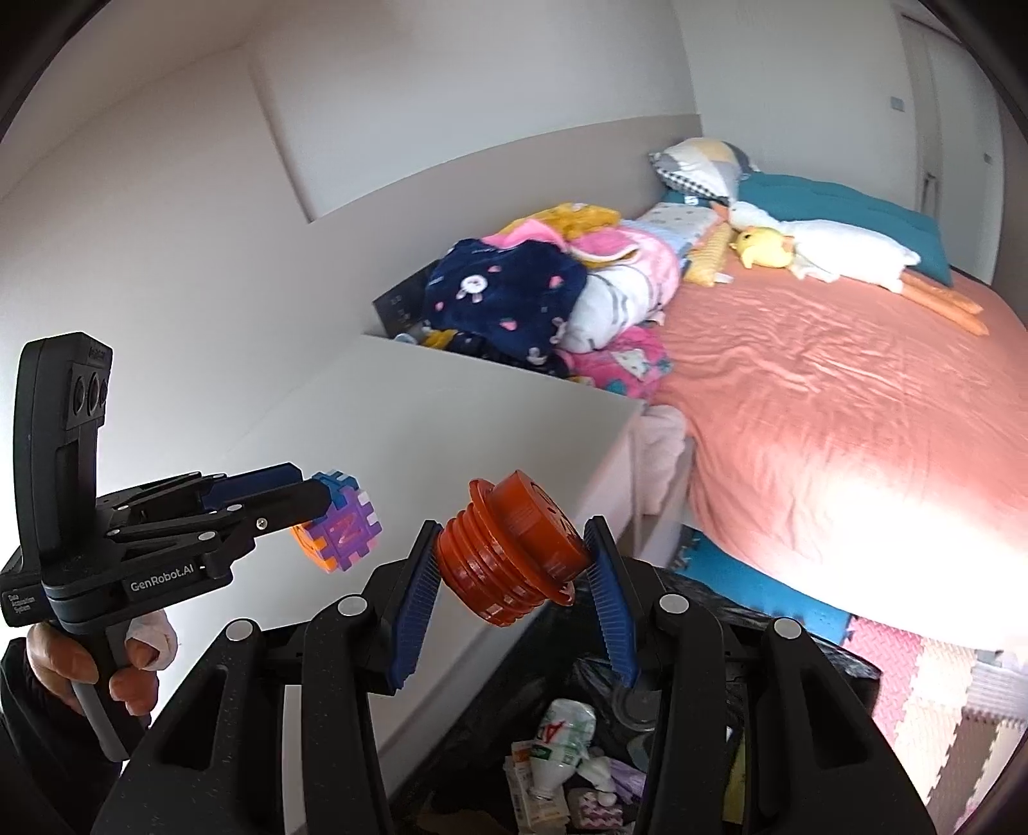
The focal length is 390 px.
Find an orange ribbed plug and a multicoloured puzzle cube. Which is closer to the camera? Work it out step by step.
Orange ribbed plug: pixel (508, 555), depth ≈ 9.3 cm
Multicoloured puzzle cube: pixel (340, 537), depth ≈ 17.7 cm
Compare the depths: 9.3 < 17.7
Closer: orange ribbed plug
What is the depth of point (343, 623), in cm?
6.7
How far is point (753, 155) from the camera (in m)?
1.702
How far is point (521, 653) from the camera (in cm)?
29.9
